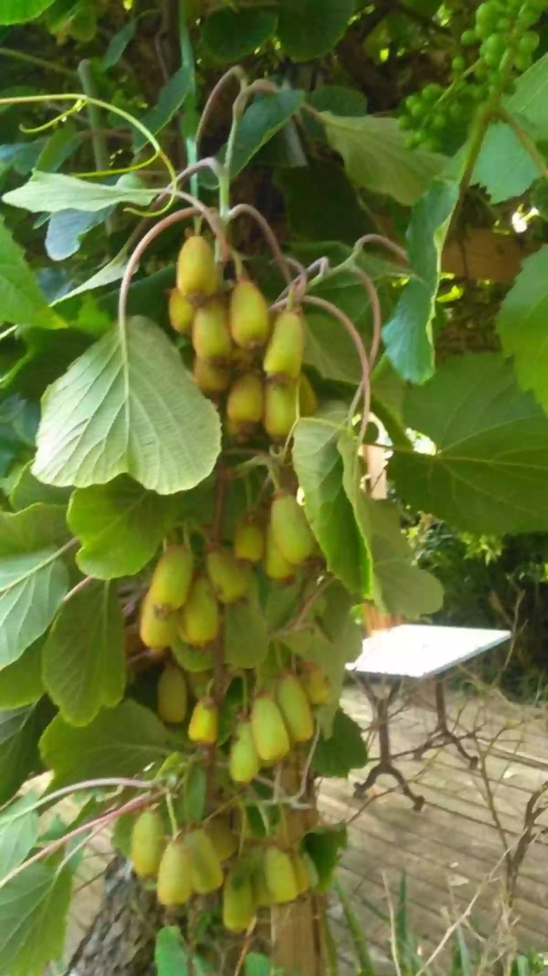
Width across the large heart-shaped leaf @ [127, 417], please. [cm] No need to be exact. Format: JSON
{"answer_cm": 12}

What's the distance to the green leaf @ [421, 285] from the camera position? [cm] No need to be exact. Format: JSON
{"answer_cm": 90}

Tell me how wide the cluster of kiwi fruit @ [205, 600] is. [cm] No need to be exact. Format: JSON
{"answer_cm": 13}

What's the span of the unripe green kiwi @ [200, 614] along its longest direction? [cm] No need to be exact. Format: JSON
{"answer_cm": 5}

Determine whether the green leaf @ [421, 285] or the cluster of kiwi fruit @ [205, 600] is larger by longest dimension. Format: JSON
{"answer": "cluster of kiwi fruit"}

